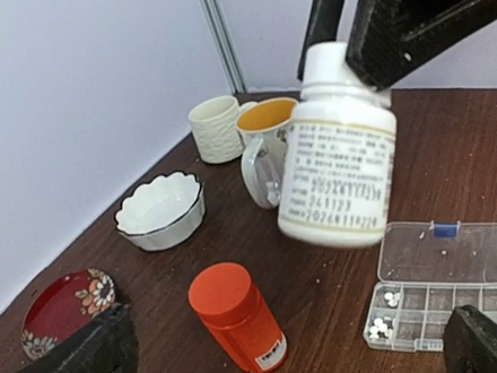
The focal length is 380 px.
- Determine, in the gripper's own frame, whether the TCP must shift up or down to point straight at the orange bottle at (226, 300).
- Down.
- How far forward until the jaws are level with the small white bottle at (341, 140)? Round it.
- 3 centimetres.
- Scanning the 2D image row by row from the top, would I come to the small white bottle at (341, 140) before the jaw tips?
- Yes.
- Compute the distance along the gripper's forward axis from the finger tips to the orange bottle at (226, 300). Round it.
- 12 centimetres.
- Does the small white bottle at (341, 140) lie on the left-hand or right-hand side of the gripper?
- Right.
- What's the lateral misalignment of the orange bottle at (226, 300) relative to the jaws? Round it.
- Left: 5 centimetres.
